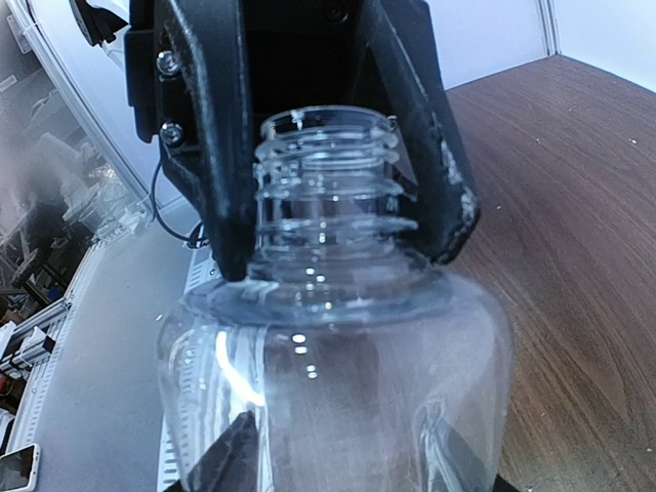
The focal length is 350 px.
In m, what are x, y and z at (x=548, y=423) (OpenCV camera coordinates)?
(0.150, 0.124, 0.186)

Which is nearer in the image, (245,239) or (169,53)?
(245,239)

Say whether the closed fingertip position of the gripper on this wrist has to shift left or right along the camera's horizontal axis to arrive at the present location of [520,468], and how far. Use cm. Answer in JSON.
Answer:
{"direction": "right", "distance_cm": 12.3}

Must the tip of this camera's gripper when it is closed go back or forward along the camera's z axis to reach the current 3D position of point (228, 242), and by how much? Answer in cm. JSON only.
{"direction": "back", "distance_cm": 4.8}

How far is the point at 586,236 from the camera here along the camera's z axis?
275 millimetres

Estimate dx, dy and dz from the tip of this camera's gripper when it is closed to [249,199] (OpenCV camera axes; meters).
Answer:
(-0.012, -0.060, -0.048)

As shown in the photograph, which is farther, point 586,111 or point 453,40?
point 453,40

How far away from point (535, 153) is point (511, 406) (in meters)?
0.325

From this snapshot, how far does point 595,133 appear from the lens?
0.366 m

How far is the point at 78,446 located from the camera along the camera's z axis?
0.317 meters

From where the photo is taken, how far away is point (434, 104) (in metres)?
0.061

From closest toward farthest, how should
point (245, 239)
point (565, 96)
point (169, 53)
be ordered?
point (245, 239) → point (169, 53) → point (565, 96)

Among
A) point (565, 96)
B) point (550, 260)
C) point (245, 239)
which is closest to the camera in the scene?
point (245, 239)

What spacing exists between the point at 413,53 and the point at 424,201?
0.107 feet

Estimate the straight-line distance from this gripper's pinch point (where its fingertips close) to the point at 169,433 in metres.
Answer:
0.301

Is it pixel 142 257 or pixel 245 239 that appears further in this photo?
pixel 142 257

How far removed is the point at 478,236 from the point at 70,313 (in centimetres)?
76.2

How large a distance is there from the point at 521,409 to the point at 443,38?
67.6 centimetres

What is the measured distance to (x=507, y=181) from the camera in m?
0.373

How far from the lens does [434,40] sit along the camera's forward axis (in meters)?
0.071

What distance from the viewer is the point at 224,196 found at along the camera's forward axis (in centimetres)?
4.3

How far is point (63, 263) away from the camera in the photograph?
285.9 centimetres

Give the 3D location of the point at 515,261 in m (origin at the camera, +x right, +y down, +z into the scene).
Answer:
(0.170, 0.017, 0.294)

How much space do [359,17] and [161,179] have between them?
737mm

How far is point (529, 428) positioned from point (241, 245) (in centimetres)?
24.4

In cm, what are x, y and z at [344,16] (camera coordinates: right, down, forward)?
(0.4, -6.7, 8.8)

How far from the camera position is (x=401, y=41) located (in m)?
0.066
